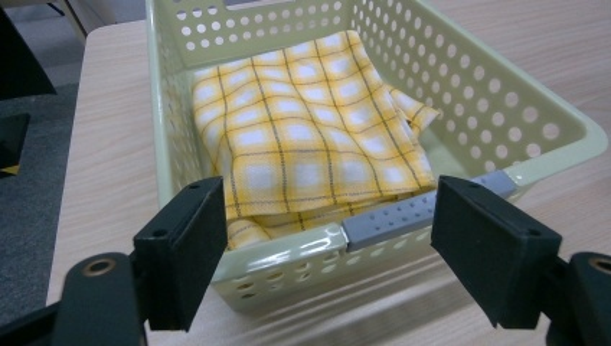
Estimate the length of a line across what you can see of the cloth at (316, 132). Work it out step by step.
True span ~ 16.3 cm
Edges: (213, 160), (423, 104)
Span in the image = sqrt((423 - 213)**2 + (160 - 104)**2) = 217 px
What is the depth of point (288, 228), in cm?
18.3
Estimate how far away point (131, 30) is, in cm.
39.2
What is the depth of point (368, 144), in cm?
22.4
